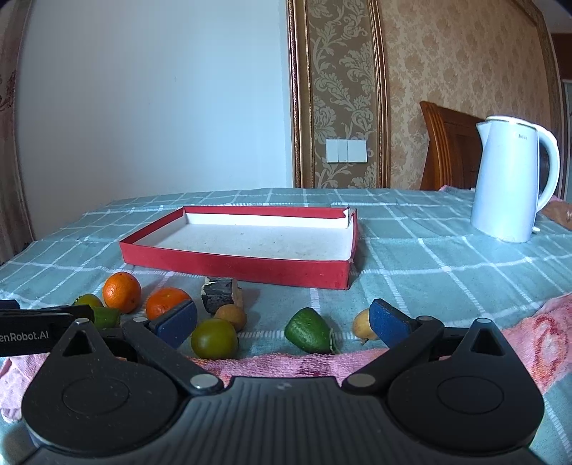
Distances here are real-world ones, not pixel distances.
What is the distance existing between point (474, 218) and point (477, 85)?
1.257m

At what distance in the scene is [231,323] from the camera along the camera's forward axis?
207 mm

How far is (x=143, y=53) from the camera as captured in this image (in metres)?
0.735

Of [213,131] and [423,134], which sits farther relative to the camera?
[423,134]

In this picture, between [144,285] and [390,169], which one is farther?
[390,169]

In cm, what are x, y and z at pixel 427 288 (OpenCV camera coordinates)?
(15.8, 5.5, 26.2)

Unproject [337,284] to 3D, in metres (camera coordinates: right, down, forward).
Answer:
(0.055, 0.047, 0.269)

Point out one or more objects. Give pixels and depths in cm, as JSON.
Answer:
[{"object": "white kettle", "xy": [507, 182], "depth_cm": 34.6}, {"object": "red tray", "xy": [235, 267], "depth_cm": 28.5}, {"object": "bench", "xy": [410, 258], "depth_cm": 33.2}]

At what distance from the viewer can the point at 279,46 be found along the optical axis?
2.745ft

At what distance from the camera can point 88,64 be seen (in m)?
0.681

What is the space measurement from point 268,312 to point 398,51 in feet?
4.039

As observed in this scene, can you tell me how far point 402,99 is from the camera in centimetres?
97.8

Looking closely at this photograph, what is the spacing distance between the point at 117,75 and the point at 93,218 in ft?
1.989

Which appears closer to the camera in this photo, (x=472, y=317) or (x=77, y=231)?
(x=472, y=317)

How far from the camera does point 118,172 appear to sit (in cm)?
87.5

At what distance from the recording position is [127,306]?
0.743 feet

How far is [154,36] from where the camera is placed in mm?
717

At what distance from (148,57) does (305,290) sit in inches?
40.41
